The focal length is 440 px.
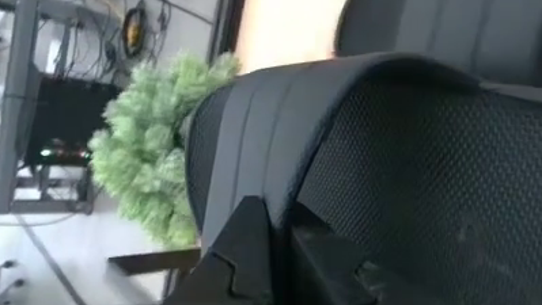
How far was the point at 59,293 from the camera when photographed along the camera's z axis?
9.399ft

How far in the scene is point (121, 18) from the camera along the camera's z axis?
250.8cm

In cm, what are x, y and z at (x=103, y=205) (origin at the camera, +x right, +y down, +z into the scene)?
(-99.1, 31.3, 254.3)

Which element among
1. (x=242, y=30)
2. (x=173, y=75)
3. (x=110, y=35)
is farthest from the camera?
(x=110, y=35)

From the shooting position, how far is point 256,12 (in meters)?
0.415

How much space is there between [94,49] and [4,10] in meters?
0.518

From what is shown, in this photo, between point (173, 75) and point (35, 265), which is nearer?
point (173, 75)

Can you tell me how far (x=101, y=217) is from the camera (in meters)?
2.557

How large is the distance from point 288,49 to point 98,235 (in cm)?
249.7

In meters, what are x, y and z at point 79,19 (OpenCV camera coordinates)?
(-1.143, -0.794, 2.535)

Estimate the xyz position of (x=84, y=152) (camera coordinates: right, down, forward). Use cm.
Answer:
(-105.5, 0.0, 242.2)

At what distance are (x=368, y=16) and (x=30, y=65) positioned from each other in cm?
251.3

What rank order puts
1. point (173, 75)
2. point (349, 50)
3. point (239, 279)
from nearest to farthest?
point (239, 279), point (349, 50), point (173, 75)

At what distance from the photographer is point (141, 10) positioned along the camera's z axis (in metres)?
2.383

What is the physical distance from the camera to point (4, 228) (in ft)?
12.347

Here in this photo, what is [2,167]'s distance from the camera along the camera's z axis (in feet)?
7.612

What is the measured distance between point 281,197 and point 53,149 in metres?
2.512

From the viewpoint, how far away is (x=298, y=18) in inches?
14.72

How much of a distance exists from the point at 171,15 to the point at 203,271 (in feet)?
7.445

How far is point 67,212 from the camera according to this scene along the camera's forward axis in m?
2.685

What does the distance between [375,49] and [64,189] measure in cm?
287.8

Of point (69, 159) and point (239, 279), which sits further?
point (69, 159)
